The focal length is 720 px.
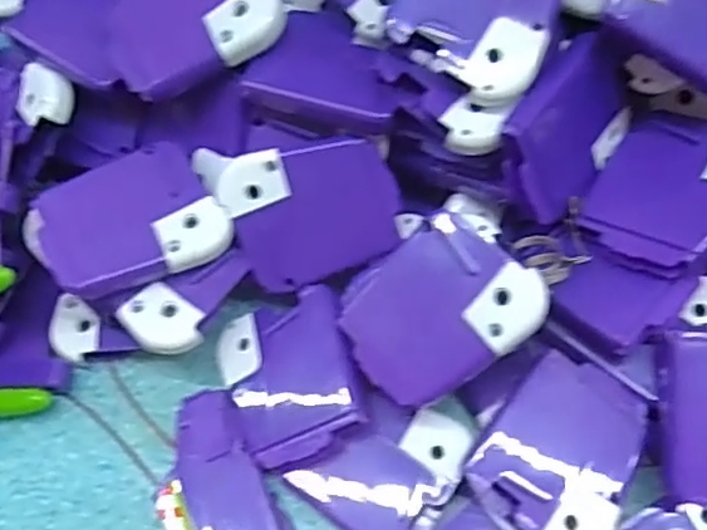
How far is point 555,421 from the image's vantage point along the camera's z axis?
0.247 metres

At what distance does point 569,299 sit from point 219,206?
0.131 meters

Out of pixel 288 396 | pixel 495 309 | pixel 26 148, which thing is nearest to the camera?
pixel 495 309

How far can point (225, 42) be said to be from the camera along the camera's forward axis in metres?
0.258

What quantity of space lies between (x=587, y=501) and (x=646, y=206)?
10.2 cm

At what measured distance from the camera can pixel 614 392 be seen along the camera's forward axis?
248 millimetres

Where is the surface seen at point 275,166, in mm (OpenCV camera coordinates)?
(-28, -36, 265)

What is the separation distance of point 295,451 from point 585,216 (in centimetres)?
13.2

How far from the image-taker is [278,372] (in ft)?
0.880

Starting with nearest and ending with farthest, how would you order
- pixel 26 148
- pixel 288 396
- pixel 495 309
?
pixel 495 309 → pixel 288 396 → pixel 26 148

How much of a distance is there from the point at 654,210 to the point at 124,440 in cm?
21.3

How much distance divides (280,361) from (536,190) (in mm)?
111

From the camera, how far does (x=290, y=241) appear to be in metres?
0.272

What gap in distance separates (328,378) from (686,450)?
12.3 cm

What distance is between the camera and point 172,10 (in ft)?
0.874

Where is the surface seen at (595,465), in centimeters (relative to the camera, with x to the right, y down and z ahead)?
(8.2, 6.8, 24.1)

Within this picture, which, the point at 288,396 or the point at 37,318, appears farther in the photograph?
the point at 37,318

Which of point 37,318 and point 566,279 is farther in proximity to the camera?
point 37,318

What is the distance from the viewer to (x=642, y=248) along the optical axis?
0.237 meters

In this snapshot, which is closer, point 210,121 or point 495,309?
point 495,309

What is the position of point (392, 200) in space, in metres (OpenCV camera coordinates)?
(0.015, -0.024, 0.269)

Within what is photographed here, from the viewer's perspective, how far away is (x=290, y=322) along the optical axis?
27.3 cm

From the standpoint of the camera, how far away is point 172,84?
10.53 inches
